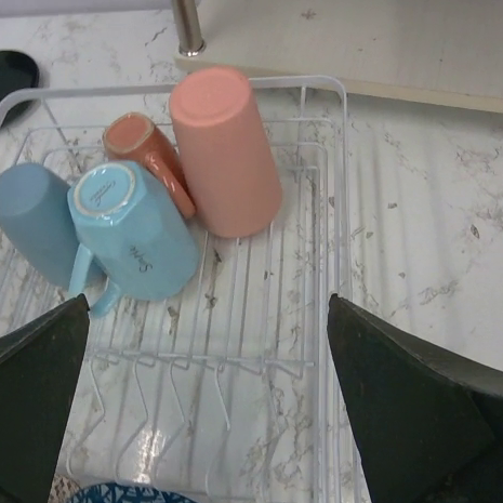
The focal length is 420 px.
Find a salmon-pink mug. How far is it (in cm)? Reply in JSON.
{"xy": [232, 177], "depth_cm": 32.0}
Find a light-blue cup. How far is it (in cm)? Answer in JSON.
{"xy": [131, 227], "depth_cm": 28.7}
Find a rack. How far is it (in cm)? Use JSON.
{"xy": [208, 397], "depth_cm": 35.1}
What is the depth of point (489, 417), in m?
0.063
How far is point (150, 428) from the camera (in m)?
0.347
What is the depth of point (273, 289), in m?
0.385
